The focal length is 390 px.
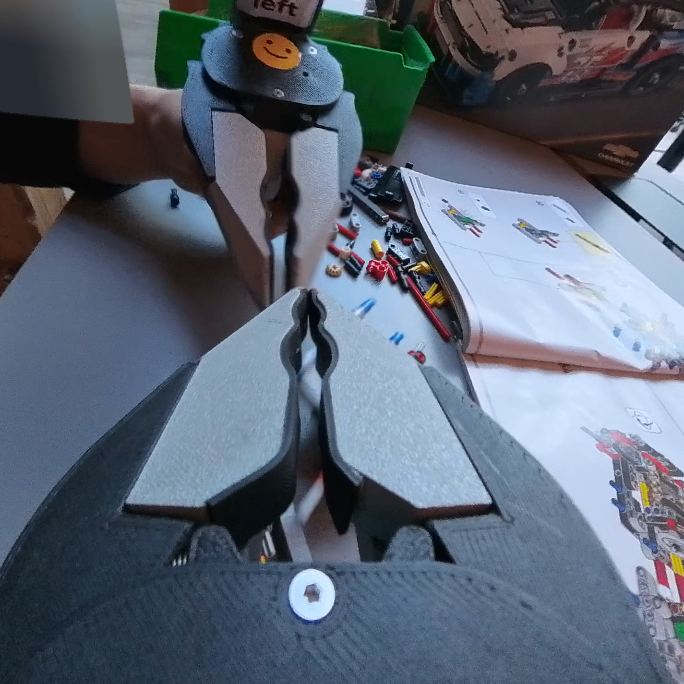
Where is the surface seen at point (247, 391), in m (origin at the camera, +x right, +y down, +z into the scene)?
(-0.022, 0.011, 0.087)

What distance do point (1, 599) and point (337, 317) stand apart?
90 millimetres

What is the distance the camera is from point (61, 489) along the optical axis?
0.063 m

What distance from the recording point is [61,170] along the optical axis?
0.920 feet

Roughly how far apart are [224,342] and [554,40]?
2.177 feet

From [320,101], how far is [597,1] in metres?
0.528

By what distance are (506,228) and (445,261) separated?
13.1 cm

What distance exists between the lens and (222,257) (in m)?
0.285

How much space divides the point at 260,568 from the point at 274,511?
2.2 centimetres

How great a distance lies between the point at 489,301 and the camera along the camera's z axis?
27.7 cm

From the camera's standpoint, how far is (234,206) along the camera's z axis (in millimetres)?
165

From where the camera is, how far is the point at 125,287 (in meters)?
0.245

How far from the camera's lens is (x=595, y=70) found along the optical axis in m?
0.530

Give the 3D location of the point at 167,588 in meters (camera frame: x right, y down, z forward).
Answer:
(-0.023, 0.032, 0.050)

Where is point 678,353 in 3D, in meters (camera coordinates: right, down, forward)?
(0.227, 0.007, 0.285)

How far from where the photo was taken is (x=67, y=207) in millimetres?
289

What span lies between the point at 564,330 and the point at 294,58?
0.789 feet

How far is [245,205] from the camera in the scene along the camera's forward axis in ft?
0.549
